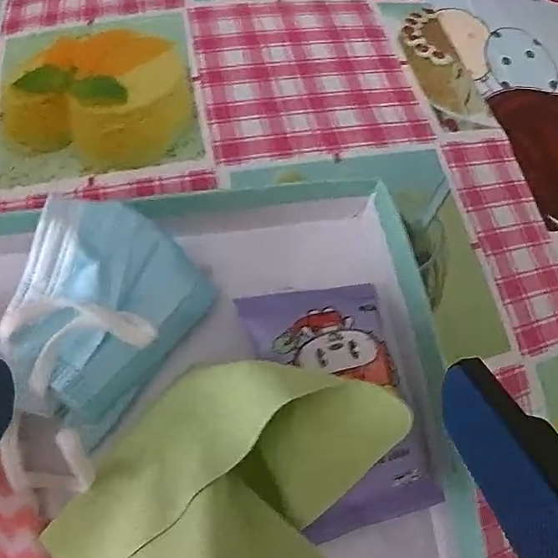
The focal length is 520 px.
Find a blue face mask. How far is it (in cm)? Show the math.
Position in the image: (109, 296)
Edge pixels: (26, 266), (155, 371)
Span in pixels = √((155 − 26)² + (371 − 266)²) = 166 px
Real span ≈ 6.2 cm
Depth = focal length × real span ÷ span in pixels = 520 × 6.2 ÷ 166 = 19.4 cm
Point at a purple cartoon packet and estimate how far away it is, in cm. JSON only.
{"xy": [331, 330], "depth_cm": 18.9}
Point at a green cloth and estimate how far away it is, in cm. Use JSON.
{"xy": [202, 499], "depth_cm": 14.5}
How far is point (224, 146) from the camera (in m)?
0.256
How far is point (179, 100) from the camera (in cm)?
27.1
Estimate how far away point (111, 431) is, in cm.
18.5
